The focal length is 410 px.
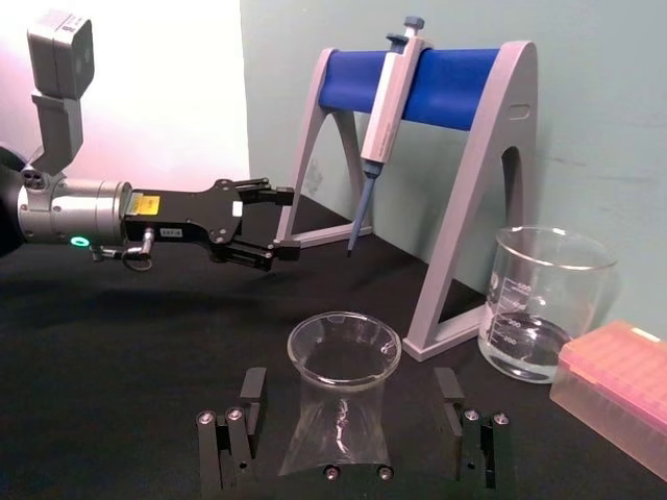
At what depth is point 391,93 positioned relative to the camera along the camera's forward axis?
0.390 m

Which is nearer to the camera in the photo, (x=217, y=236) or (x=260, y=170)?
(x=217, y=236)

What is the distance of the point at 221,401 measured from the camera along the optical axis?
32.5 centimetres

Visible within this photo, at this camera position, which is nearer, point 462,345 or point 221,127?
point 462,345

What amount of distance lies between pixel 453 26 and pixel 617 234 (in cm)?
28.7

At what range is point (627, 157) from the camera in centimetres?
34.3

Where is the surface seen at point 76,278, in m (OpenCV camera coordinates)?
(-0.315, 0.035, 0.504)

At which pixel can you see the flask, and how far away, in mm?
(340,410), 152 mm

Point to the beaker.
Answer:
(544, 302)

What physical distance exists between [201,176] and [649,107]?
3.079 feet

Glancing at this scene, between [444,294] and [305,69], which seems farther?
[305,69]

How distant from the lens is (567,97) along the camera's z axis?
37.5cm

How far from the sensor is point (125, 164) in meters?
0.963

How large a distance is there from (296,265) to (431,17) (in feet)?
1.148

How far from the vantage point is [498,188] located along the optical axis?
1.485ft

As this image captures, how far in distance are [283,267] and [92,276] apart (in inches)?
9.44

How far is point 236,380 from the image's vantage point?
0.347 meters

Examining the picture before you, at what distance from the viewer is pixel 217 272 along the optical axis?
0.527 m

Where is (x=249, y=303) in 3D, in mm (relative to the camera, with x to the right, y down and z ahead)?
(-91, 60, 460)
